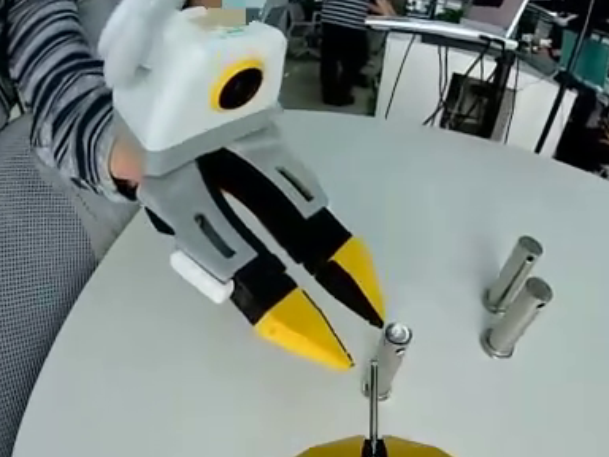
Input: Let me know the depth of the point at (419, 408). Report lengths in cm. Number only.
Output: 17.1
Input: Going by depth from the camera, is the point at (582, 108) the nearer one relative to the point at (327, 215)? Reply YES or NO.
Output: NO
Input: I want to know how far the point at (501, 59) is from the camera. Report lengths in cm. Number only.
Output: 60.7
